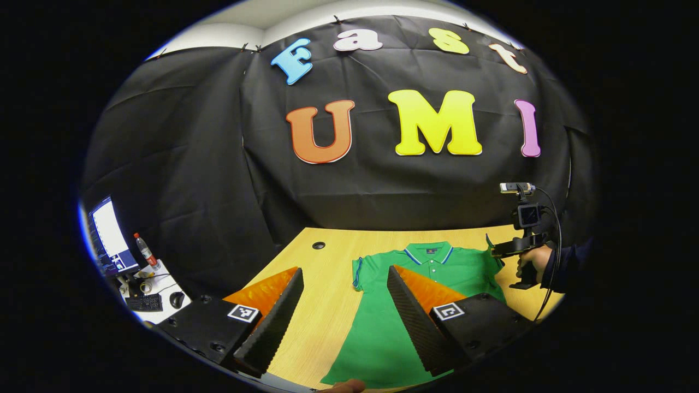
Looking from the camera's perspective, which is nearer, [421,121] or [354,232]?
[421,121]

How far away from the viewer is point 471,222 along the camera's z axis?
23.99 inches

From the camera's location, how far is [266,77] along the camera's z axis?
58.6 centimetres

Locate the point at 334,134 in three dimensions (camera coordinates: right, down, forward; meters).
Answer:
(-0.054, -0.288, 0.639)

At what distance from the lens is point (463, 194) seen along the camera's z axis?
576 mm

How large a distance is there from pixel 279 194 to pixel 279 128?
13.70 inches

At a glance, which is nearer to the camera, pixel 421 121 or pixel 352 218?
pixel 421 121

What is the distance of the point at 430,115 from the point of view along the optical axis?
0.519 metres

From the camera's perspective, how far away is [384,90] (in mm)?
536

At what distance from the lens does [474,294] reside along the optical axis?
0.290 meters

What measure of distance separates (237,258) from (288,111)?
0.825m

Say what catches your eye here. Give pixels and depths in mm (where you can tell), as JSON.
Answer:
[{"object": "wooden table", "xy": [327, 305], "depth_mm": 377}, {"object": "monitor", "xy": [109, 234]}, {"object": "green polo shirt", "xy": [377, 338]}]

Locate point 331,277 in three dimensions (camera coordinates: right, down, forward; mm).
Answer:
(-53, 274, 492)

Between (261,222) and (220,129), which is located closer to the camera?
(220,129)

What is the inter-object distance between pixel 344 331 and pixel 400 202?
1.777ft

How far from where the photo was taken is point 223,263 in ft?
2.044

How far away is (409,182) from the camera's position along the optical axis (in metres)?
0.625

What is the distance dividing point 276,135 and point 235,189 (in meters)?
0.333
